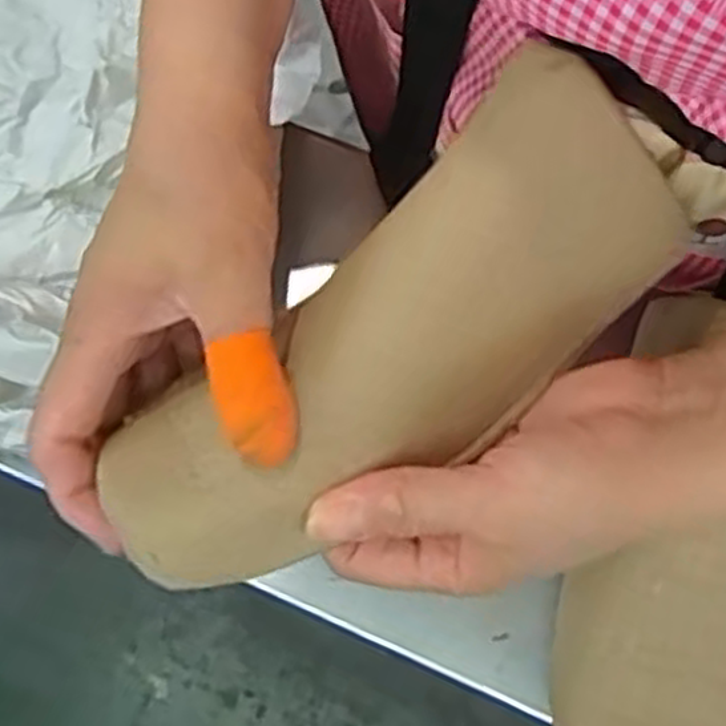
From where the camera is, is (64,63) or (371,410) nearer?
(371,410)

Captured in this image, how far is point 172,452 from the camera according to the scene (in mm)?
298

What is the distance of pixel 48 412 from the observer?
0.30 m

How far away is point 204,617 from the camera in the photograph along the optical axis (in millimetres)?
490

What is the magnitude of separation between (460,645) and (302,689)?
0.08m

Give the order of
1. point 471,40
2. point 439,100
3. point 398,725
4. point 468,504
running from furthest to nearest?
point 398,725 → point 439,100 → point 471,40 → point 468,504

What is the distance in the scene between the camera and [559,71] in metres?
0.28

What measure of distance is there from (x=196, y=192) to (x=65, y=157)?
18.1cm

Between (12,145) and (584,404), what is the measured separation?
0.32 meters

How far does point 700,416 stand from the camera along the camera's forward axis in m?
0.26

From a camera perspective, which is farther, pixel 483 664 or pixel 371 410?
pixel 483 664

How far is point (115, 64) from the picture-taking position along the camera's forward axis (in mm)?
433

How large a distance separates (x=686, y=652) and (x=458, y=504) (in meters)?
0.17

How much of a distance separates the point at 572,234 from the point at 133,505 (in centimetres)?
16.1

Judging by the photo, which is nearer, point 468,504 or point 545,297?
point 468,504

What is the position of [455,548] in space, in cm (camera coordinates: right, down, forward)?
(3.0, 5.8, 29.1)

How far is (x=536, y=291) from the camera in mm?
300

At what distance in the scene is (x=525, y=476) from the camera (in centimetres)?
26.1

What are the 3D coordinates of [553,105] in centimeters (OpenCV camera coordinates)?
(6.0, -8.0, 28.1)

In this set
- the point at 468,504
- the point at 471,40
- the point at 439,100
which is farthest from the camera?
the point at 439,100

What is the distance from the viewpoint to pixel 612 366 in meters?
0.29

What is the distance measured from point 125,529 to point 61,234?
0.21m

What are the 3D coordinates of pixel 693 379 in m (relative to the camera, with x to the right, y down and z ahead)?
(0.100, 0.005, 0.271)
